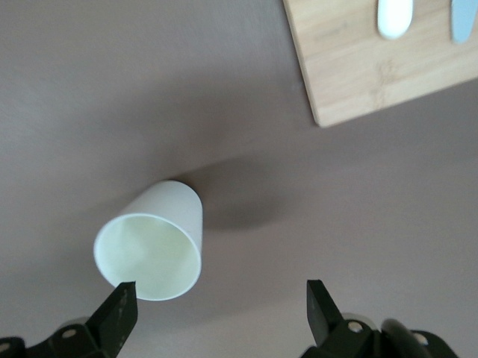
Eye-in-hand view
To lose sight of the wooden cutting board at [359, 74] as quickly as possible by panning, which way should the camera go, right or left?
left
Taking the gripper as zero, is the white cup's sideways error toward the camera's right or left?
left
